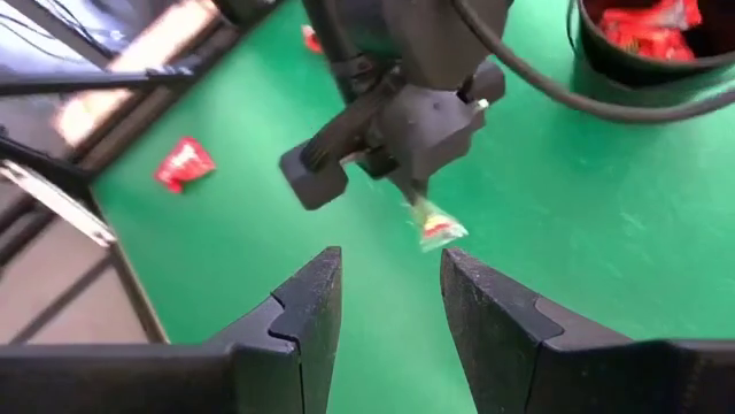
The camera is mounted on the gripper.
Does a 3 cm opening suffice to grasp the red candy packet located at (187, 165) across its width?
No.
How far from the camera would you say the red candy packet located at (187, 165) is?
50.4 cm.
